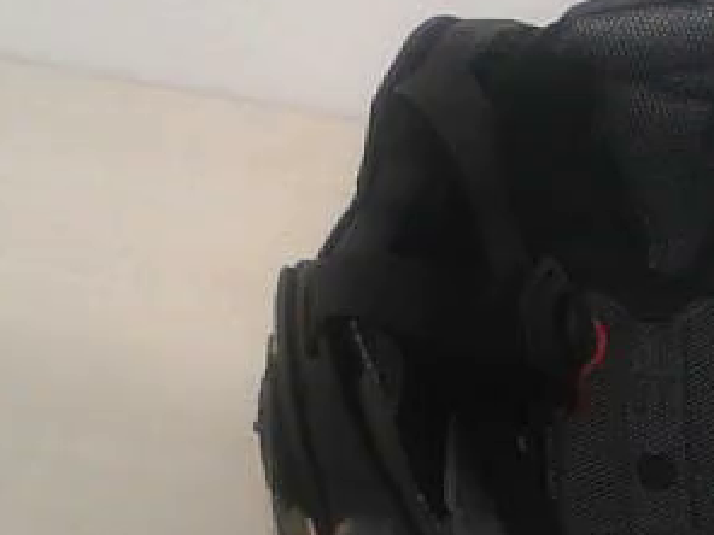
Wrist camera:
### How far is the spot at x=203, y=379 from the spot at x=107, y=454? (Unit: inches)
2.2 in.

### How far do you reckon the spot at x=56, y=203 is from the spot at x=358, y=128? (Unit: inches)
7.6 in.

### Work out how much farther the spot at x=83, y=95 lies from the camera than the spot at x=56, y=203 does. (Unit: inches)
4.4 in.

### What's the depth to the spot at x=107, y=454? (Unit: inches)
16.4 in.

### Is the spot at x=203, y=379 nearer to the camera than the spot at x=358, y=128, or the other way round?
The spot at x=203, y=379.

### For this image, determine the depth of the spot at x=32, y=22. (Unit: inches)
27.2 in.

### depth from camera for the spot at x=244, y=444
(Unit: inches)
16.9 in.

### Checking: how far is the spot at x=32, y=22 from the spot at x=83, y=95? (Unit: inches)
2.1 in.

